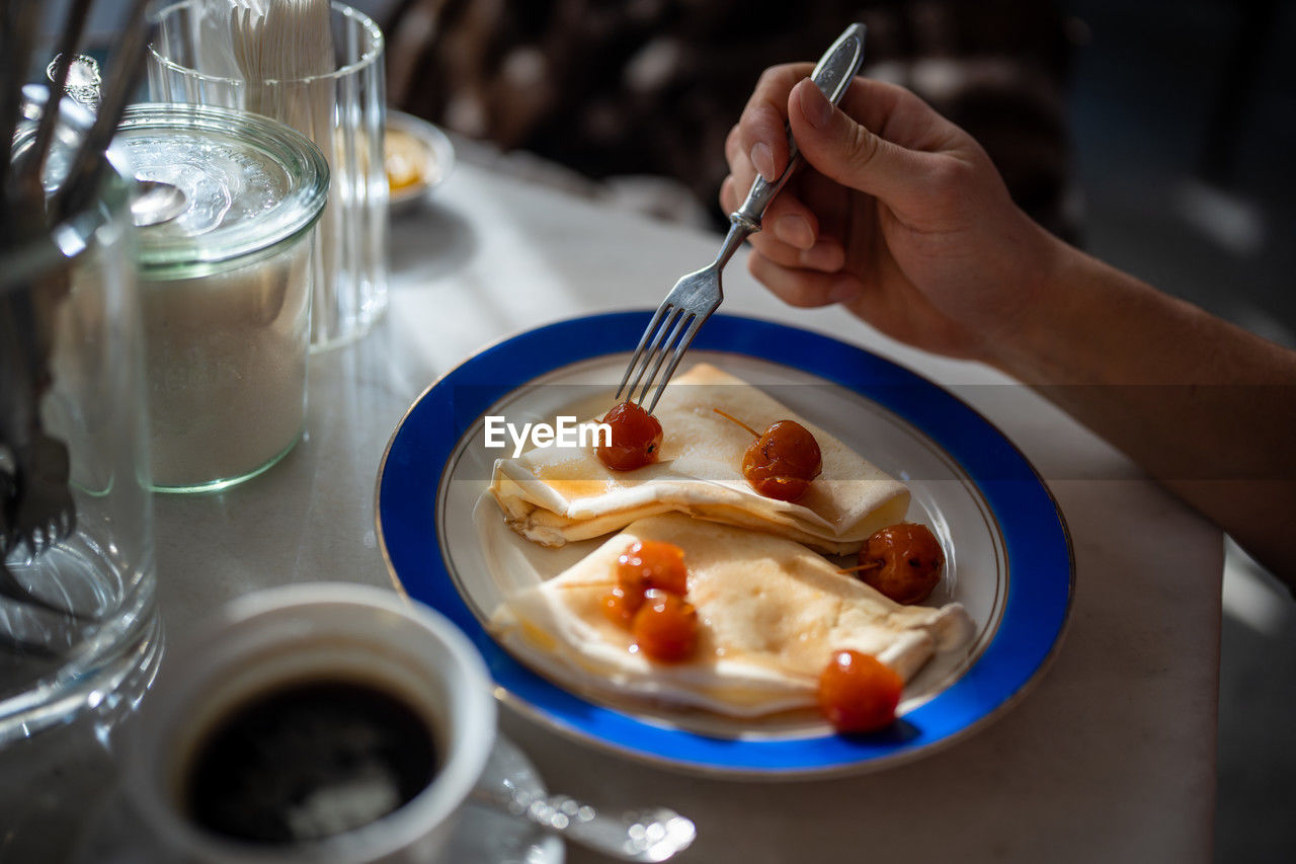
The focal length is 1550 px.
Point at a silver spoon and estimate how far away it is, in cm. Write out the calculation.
Pixel: (596, 823)
Opposite edges: (472, 795), (690, 842)
Span in the image = √((690 − 472)² + (842 − 795)²) = 223 px
Real span ≈ 6.0 cm
Distance = focal length × real span / span in the image = 1550 × 6.0 / 223 = 41.7 cm
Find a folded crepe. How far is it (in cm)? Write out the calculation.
Pixel: (736, 623)
Opposite edges: (491, 623), (970, 623)
Span in the image = 970 − 491 = 479 px
Real span ≈ 14.3 cm
Distance = focal length × real span / span in the image = 1550 × 14.3 / 479 = 46.3 cm
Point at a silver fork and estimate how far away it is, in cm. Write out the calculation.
Pixel: (744, 222)
Opposite edges: (632, 397), (861, 23)
Span in the image = √((861 − 632)² + (397 − 23)²) = 439 px
Real span ≈ 16.3 cm
Distance = focal length × real span / span in the image = 1550 × 16.3 / 439 = 57.6 cm
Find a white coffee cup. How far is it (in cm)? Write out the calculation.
Pixel: (305, 655)
Opposite edges: (126, 740), (489, 684)
Span in the image = √((489 − 126)² + (740 − 684)²) = 367 px
Real span ≈ 9.2 cm
Distance = focal length × real span / span in the image = 1550 × 9.2 / 367 = 38.9 cm
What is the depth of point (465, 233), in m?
0.722
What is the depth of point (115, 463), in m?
0.431
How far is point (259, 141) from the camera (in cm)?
51.1
